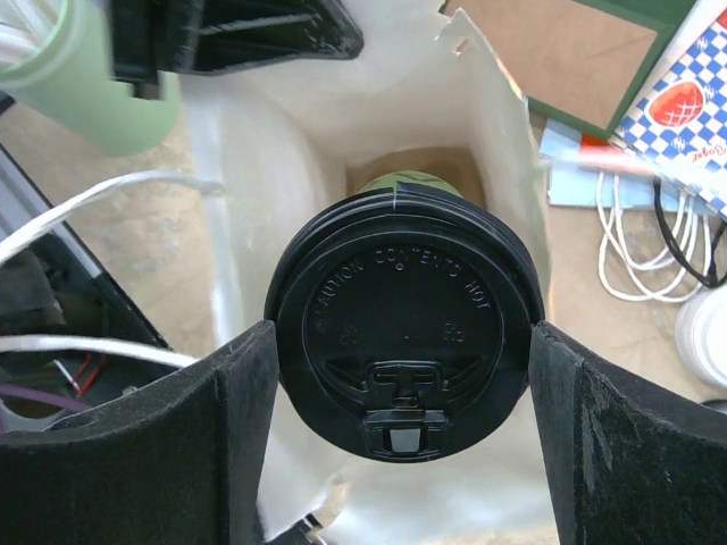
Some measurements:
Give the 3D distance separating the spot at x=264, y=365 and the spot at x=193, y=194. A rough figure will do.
0.43 m
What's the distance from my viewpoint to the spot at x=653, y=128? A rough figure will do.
0.42 m
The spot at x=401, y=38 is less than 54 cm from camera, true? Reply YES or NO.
YES
